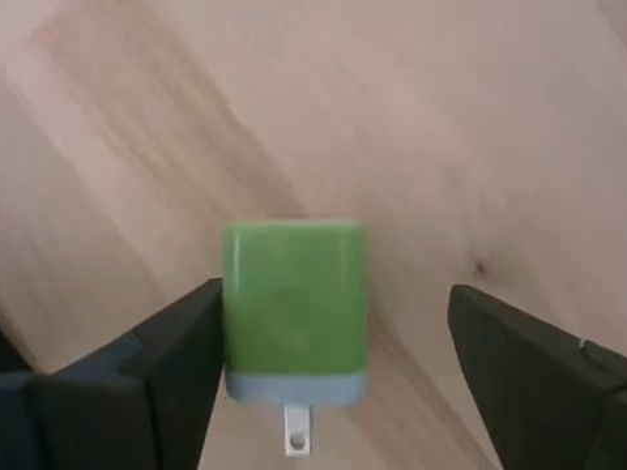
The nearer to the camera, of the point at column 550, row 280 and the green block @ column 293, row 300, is the green block @ column 293, row 300.
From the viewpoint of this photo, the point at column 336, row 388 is 0.084 m away.
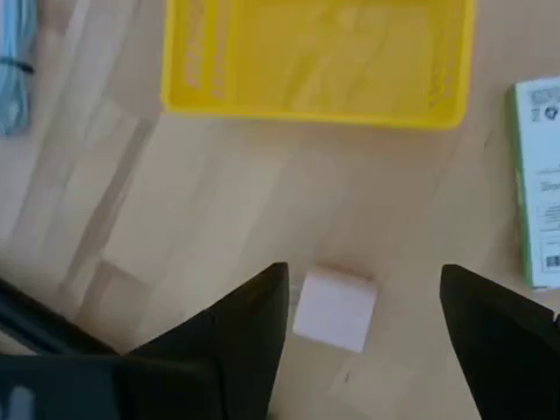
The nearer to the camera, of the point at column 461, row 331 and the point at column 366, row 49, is the point at column 461, row 331.
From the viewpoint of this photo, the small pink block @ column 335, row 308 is 0.223 m away.
